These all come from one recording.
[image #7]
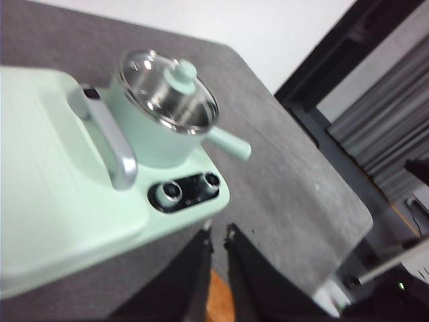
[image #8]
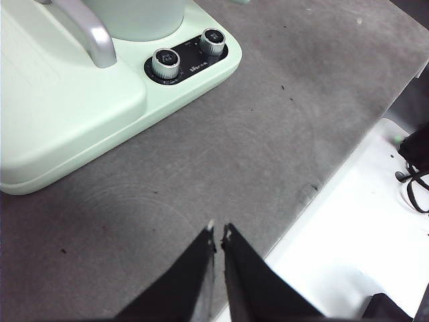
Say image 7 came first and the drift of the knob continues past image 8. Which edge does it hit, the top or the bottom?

the top

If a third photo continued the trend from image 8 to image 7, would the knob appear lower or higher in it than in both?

lower

